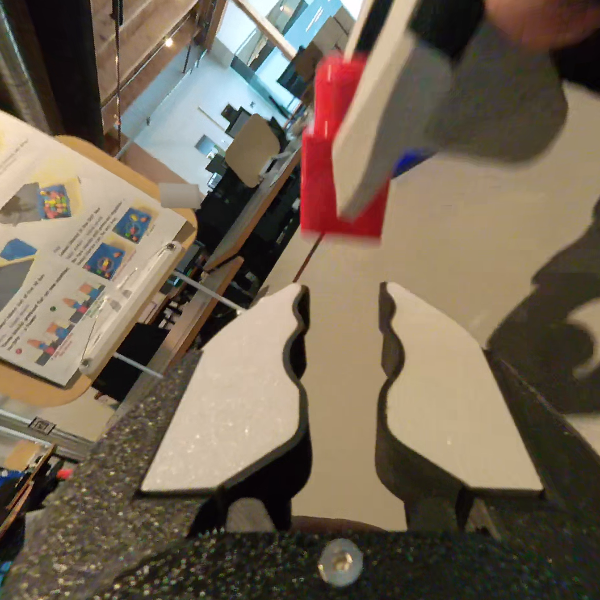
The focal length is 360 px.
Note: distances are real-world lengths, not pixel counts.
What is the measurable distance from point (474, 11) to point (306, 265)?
1.555ft

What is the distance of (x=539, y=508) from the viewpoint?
54mm

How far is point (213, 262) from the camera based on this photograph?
2.130m

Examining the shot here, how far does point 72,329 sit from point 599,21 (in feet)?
1.909

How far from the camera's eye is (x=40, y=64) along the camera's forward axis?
402.4 centimetres

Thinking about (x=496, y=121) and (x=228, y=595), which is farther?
(x=496, y=121)

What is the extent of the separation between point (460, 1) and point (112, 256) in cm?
55.4

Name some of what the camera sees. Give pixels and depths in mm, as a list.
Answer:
- instruction board (32, 252): 527 mm

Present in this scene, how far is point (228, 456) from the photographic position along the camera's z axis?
0.069 meters

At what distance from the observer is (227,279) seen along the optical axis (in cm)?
177.1

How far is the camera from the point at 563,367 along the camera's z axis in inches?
5.64

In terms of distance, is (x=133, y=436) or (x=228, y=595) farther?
(x=133, y=436)

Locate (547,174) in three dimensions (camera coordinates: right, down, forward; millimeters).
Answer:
(165, -82, 224)

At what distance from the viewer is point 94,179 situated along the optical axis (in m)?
0.563

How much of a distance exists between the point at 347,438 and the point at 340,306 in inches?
6.21

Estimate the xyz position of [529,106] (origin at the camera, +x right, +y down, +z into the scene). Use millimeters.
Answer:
(64, -53, 96)

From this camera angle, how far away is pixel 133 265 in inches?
21.72
